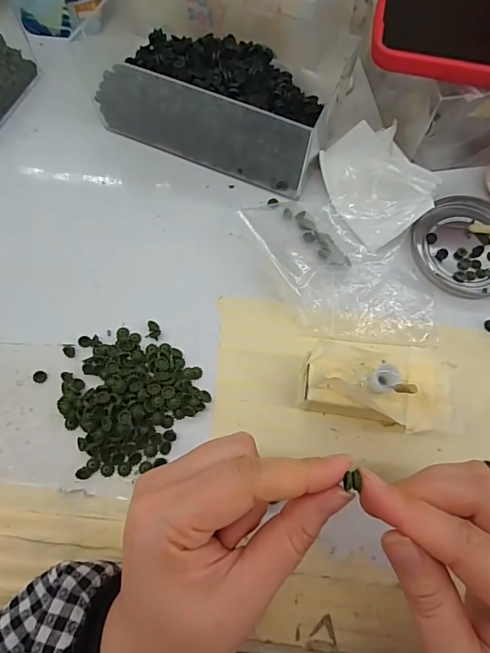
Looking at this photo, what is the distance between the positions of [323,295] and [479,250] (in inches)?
4.88

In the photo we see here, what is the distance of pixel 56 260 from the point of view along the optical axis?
291 millimetres

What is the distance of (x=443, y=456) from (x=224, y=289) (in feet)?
0.573

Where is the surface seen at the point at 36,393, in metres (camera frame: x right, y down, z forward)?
(-0.133, 0.043, 0.260)

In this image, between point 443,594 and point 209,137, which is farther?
point 209,137

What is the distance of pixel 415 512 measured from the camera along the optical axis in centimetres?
15.7

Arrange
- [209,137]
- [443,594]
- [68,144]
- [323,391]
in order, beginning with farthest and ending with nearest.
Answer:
[68,144]
[209,137]
[323,391]
[443,594]

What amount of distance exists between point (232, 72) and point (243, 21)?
0.188 ft

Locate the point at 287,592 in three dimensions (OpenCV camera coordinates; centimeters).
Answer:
(2.3, 14.6, 22.4)

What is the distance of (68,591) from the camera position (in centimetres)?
18.6

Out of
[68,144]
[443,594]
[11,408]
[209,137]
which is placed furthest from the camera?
[68,144]

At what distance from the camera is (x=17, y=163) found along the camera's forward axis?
315 millimetres

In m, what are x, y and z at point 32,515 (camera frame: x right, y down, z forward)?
(-0.120, 0.107, 0.232)

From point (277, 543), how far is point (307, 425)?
9.9 centimetres

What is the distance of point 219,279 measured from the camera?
0.288 metres

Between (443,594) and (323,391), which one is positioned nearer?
(443,594)

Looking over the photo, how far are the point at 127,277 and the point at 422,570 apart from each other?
9.39 inches

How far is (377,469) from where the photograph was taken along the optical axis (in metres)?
0.247

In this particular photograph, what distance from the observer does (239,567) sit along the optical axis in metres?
0.160

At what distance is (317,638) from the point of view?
0.216m

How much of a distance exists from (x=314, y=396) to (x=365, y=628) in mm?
124

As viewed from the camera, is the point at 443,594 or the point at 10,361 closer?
the point at 443,594

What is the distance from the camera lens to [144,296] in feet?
0.933
